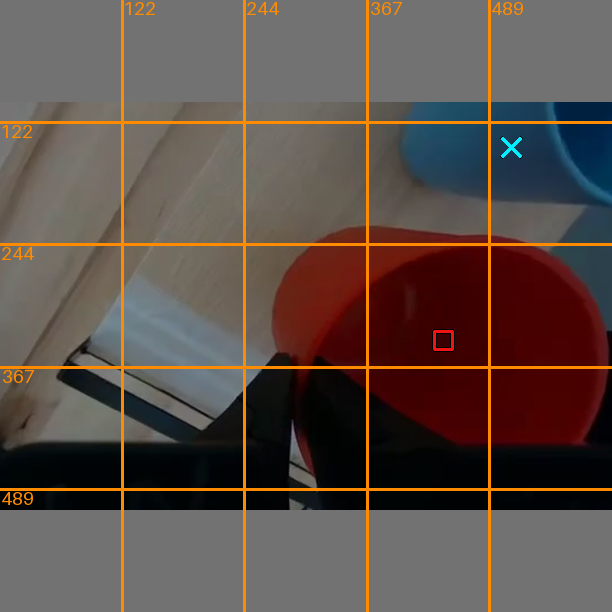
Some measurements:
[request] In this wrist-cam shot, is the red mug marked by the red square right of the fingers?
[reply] Yep
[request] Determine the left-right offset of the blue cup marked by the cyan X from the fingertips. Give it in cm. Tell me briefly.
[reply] Estimate: 7.1 cm to the right.
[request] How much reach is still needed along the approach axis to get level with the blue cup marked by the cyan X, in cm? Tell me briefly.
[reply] 3.4 cm in the pointing direction.
